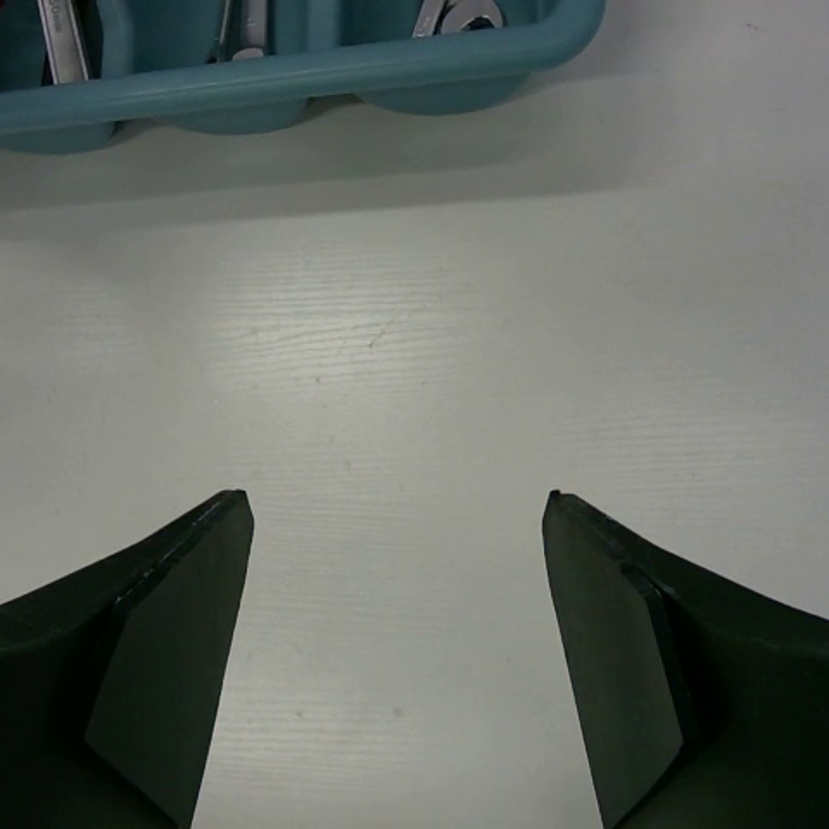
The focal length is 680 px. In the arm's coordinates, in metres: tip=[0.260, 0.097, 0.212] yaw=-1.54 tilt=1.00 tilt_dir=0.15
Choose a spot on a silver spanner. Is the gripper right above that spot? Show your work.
Silver spanner: pixel (66, 56)
Where the gripper would land: (478, 504)
Gap right in the image ~ -0.242 m
Gap up in the image ~ 0.273 m
Image right, in the arm's axes = (cos(yaw), sin(yaw)) = (cos(-1.54), sin(-1.54)) = (0.031, -1.000)
Image up, in the arm's axes = (-sin(yaw), cos(yaw)) = (1.000, 0.031)
Move = gap right * image right + gap up * image up = -0.242 * (0.031, -1.000) + 0.273 * (1.000, 0.031) = (0.265, 0.250) m
Target = tip + move = (0.260, 0.097) + (0.265, 0.250) = (0.525, 0.347) m
Length of the move = sqrt(0.265**2 + 0.250**2) = 0.364 m
Lined up (within 0.02 m)? 0.364 >= 0.02, so no
